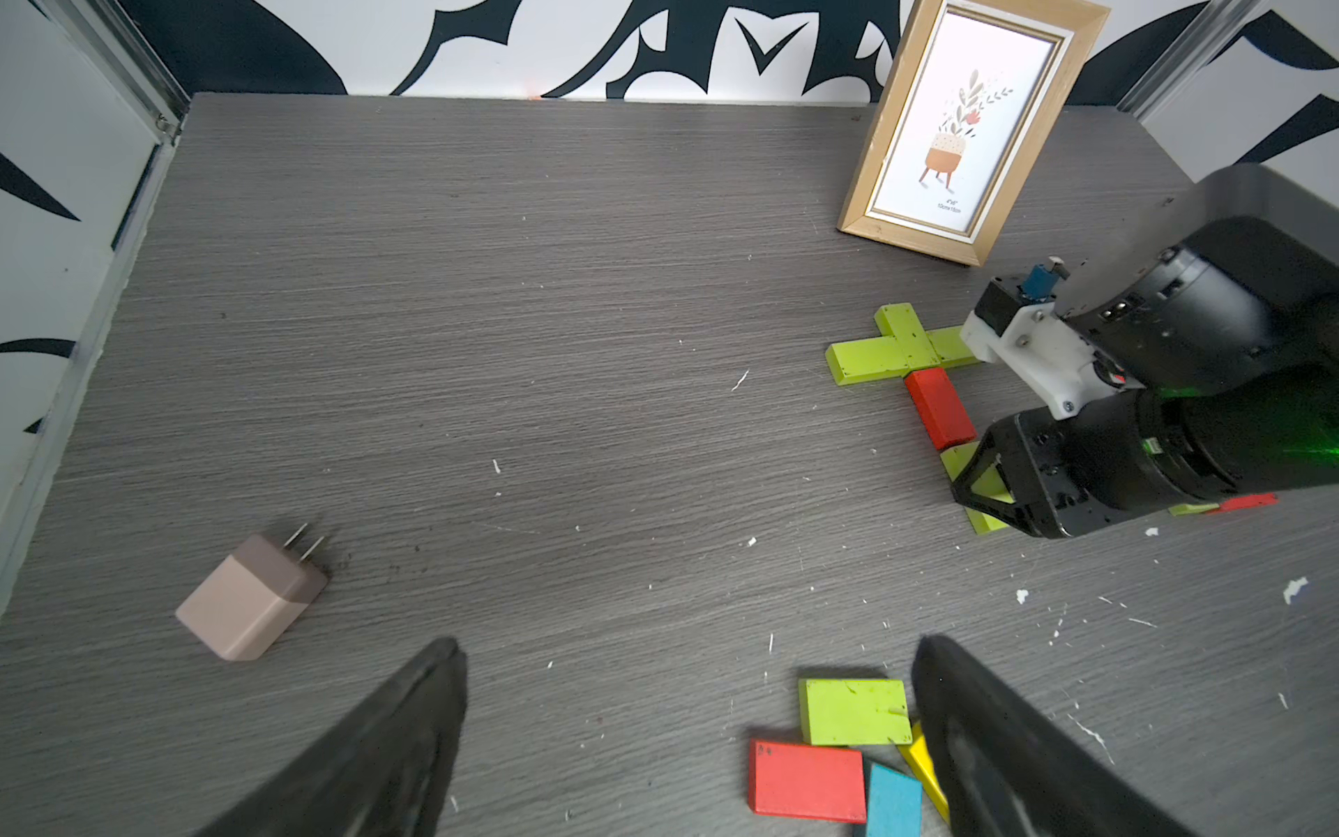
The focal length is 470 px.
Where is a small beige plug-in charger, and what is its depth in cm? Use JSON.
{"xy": [262, 585], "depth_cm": 24.3}
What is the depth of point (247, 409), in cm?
30.9
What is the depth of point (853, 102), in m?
0.575
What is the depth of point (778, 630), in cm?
29.1
